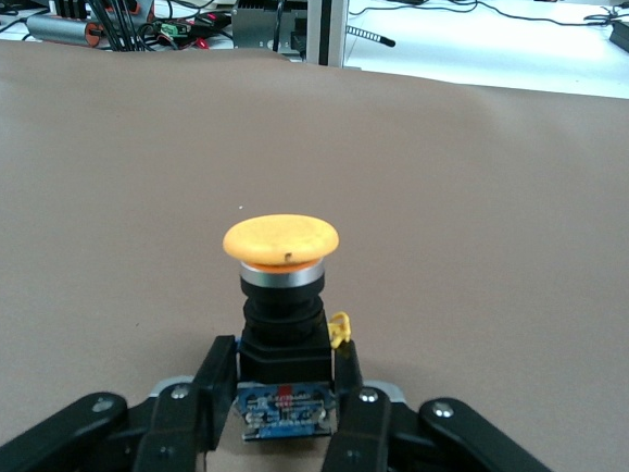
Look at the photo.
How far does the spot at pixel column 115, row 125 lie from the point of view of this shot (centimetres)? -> Maybe 36.2 centimetres.
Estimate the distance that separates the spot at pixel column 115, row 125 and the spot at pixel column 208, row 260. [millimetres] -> Around 201 millimetres.
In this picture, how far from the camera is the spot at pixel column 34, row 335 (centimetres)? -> Roughly 19.3 centimetres.
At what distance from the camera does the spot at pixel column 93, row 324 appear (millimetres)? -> About 199 millimetres.
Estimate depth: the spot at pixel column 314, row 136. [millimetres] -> 359 millimetres.
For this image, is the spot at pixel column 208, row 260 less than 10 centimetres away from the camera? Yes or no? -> no
